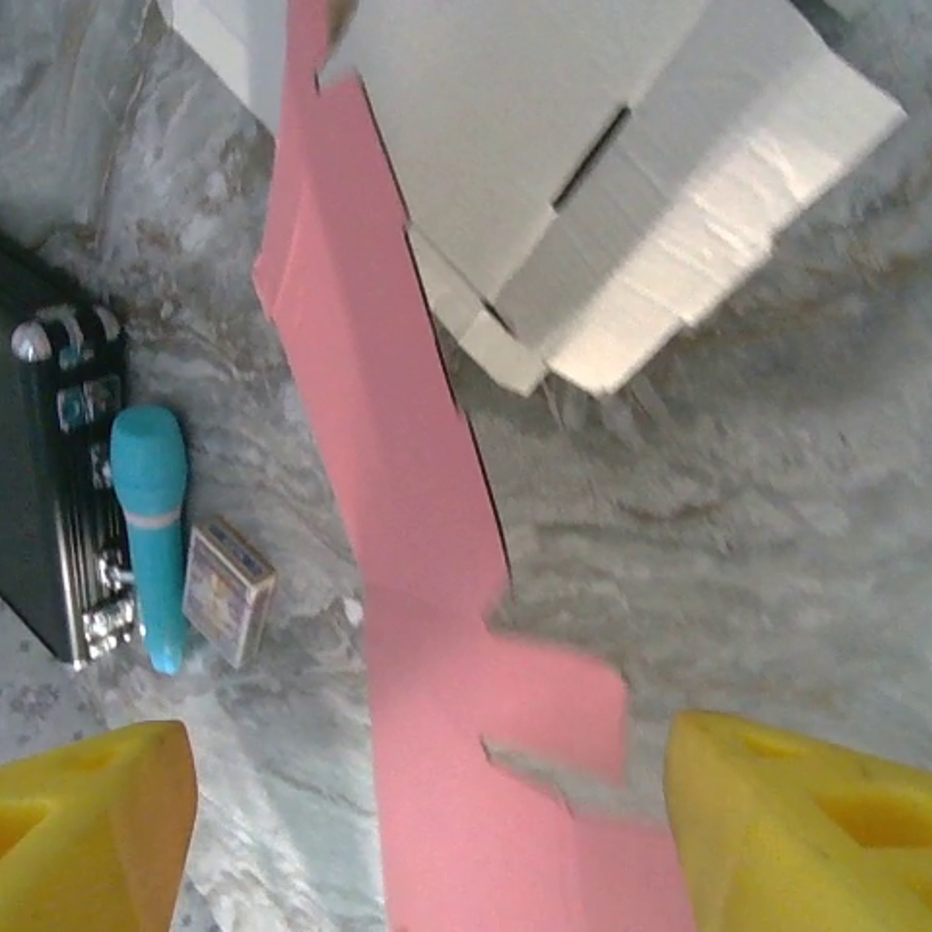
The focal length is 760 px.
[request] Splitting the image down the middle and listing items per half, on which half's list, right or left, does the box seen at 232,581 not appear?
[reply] right
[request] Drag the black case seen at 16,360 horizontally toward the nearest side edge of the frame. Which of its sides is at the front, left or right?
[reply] left
